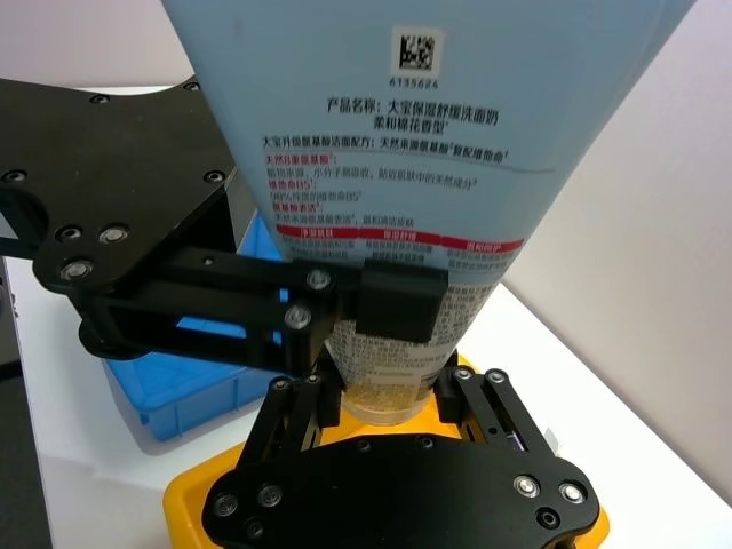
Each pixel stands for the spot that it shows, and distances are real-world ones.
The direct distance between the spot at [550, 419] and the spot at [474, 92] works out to 43.0 cm.
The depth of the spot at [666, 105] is 36.7 cm.
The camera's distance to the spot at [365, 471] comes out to 11.2 cm.
